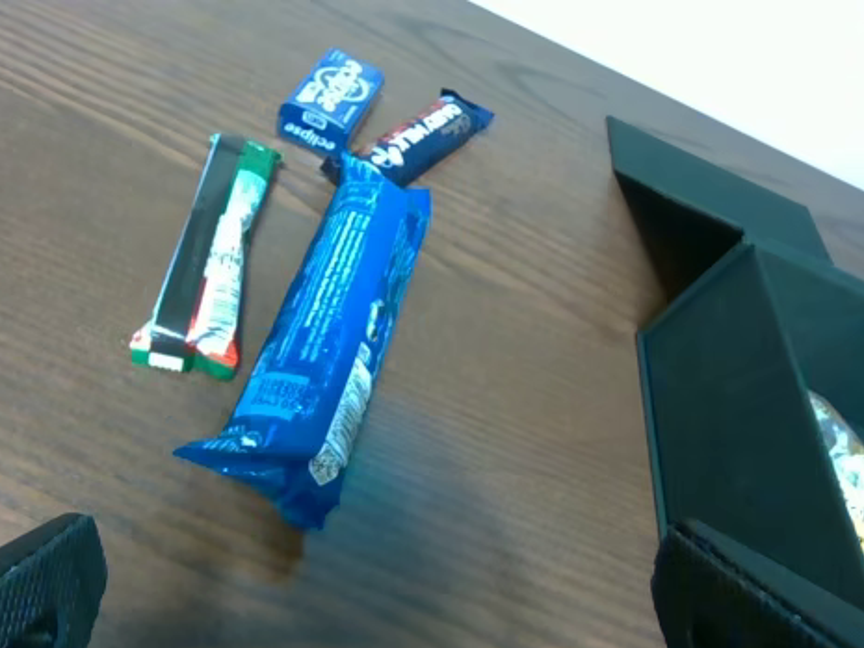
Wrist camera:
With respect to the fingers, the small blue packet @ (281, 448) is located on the left.
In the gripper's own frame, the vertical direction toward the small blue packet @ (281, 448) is down.
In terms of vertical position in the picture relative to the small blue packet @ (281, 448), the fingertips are further down.
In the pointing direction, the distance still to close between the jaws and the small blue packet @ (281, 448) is 8.1 cm.
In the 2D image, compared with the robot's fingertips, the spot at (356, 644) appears lower.
